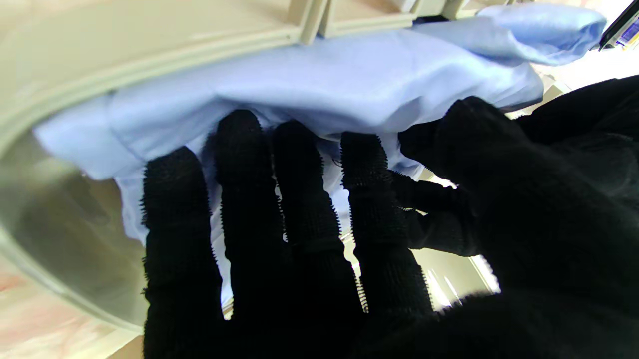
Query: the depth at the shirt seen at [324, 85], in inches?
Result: 3.1 inches
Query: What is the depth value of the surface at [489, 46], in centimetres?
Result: 10.9 centimetres
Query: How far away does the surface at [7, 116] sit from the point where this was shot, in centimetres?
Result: 5.3 centimetres
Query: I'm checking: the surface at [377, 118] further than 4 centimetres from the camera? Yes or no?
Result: yes
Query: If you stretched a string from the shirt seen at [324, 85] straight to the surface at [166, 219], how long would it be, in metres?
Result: 0.062 metres
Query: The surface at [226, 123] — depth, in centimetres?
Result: 9.0 centimetres
